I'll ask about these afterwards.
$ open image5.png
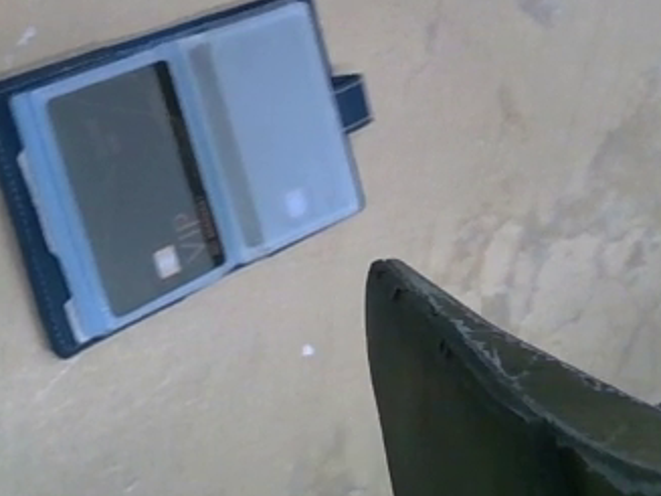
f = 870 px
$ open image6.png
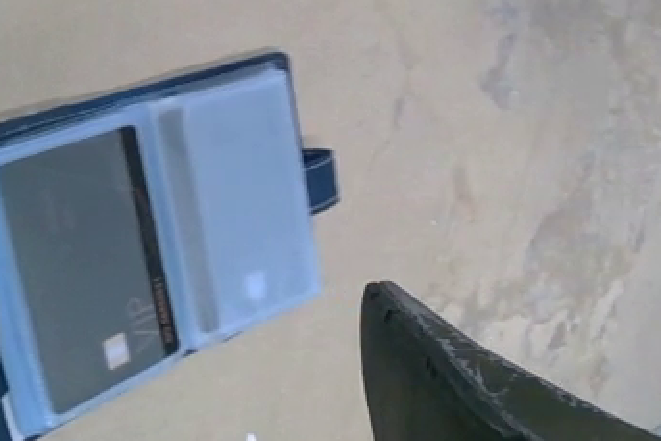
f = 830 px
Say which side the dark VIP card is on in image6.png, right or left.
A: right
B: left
B
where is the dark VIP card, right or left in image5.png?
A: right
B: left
B
